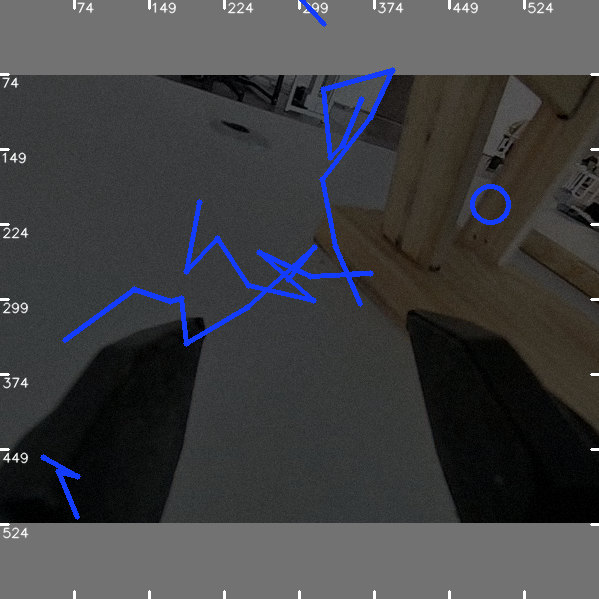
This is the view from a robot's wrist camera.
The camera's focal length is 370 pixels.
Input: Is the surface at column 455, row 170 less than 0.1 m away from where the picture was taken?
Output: no
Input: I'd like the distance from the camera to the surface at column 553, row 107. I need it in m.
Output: around 0.264 m
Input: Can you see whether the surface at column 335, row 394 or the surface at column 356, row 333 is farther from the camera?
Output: the surface at column 356, row 333
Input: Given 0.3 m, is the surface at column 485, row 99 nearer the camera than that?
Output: yes
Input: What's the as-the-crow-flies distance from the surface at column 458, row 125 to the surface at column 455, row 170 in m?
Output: around 0.021 m
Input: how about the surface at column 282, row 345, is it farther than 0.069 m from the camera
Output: yes
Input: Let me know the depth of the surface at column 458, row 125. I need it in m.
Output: around 0.194 m
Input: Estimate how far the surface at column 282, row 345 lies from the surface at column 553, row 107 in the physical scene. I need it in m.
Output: around 0.253 m
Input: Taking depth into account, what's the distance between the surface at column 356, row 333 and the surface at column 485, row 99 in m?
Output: around 0.130 m
